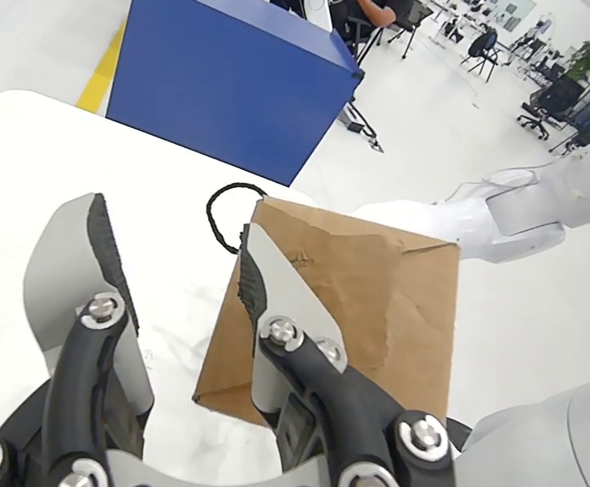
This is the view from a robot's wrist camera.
| blue partition pixel | (221, 73) |
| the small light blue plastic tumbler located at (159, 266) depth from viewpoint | no small light blue plastic tumbler in view |
| 3D distance between the spot at (464, 293) and the spot at (112, 67) | 7.6 feet |
| farther target (the spot at (0, 26), the spot at (423, 39)) | the spot at (423, 39) |
